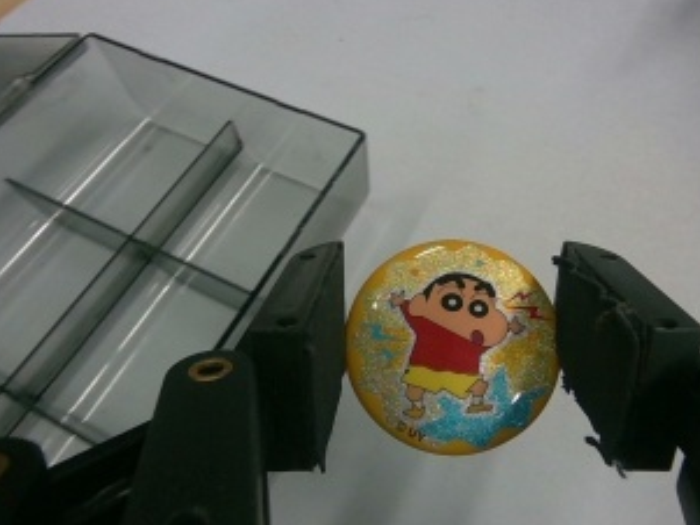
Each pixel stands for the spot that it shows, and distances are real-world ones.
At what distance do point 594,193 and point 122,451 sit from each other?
0.196m

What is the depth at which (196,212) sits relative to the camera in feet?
0.688

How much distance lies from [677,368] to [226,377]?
0.061 m

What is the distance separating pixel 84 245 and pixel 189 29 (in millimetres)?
133

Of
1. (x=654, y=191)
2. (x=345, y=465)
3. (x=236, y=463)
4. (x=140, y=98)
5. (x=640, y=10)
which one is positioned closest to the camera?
(x=236, y=463)

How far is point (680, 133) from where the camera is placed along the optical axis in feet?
0.697

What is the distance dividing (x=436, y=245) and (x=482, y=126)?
14.9 cm

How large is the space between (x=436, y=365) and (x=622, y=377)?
30 millimetres

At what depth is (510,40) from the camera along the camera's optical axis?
250 mm

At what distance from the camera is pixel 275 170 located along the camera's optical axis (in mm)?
219

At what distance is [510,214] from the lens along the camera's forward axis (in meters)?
0.201

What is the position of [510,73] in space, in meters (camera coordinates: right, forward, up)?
(0.078, 0.239, 0.093)

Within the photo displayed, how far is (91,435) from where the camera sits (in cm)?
17.4

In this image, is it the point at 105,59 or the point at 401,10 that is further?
the point at 401,10

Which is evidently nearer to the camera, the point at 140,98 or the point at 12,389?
the point at 12,389

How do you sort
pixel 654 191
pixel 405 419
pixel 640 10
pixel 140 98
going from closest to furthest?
pixel 405 419 → pixel 654 191 → pixel 140 98 → pixel 640 10

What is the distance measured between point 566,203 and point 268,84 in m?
0.150

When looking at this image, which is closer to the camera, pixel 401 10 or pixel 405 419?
pixel 405 419

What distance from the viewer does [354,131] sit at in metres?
0.171

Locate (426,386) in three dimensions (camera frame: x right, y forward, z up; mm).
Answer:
(13, 85, -21)

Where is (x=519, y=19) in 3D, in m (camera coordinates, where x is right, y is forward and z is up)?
(0.089, 0.257, 0.128)

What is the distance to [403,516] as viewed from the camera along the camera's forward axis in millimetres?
155

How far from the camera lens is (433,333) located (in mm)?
88
